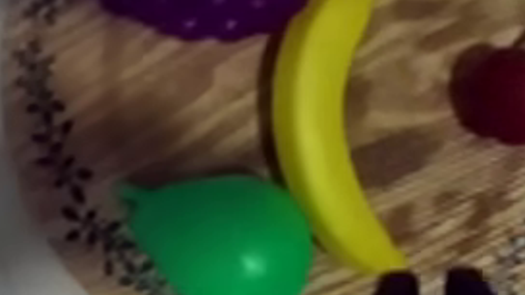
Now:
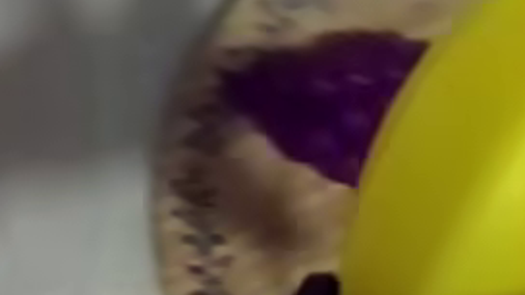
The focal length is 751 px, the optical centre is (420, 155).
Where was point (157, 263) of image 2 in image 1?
[7, 137]
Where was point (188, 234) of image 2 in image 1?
[31, 103]
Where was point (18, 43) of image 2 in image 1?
out of view
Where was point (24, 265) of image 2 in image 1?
out of view
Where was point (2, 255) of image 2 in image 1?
out of view
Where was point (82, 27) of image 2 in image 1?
out of view
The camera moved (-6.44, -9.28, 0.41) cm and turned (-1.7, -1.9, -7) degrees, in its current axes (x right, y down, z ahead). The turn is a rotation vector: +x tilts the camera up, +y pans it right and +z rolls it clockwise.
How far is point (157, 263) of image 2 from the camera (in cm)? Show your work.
In image 1: (7, 137)
Lens distortion: too large to triangulate
Estimated depth ~ 33.2 cm
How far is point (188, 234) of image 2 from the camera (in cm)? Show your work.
In image 1: (31, 103)
Lens distortion: too large to triangulate
Estimated depth ~ 32.4 cm
